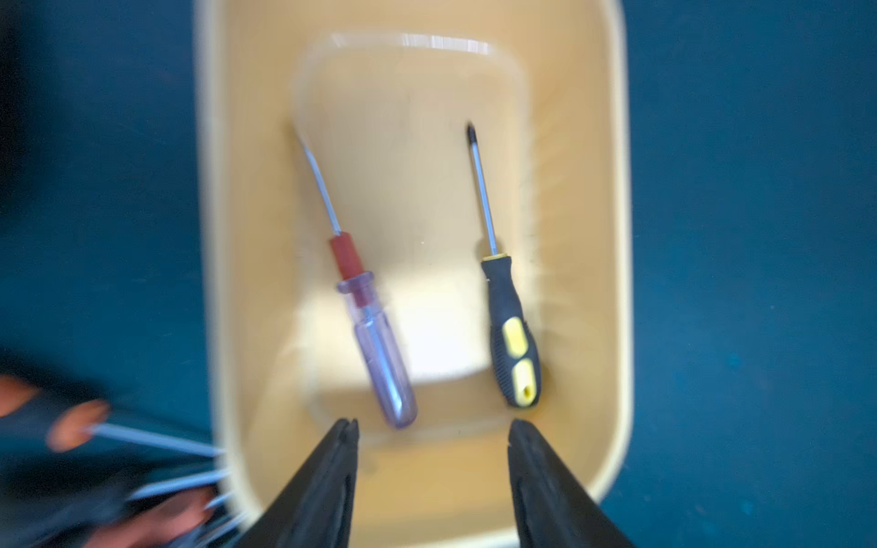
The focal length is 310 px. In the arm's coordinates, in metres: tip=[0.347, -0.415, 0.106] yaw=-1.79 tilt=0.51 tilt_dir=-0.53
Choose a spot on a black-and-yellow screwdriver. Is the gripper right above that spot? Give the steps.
Black-and-yellow screwdriver: at (516, 368)
Going straight down, the gripper lands at: (411, 363)
Offset right in the picture ≈ 0.060 m
Offset up in the picture ≈ -0.003 m
Picture right, in the arm's axes = (cos(yaw), sin(yaw)) = (cos(-1.79), sin(-1.79)) = (-0.217, -0.976)
Picture up, in the arm's axes = (-sin(yaw), cos(yaw)) = (0.976, -0.217)
Move = offset right × picture right + offset up × picture up = 0.060 × (-0.217, -0.976) + (-0.003) × (0.976, -0.217) = (-0.016, -0.058) m
Goal = tip + move = (0.347, -0.415) + (-0.016, -0.058) = (0.331, -0.473) m
Length of the move = √((-0.016)² + (-0.058)²) = 0.060 m
Lined up (within 0.02 m)? 0.060 ≥ 0.02, so no
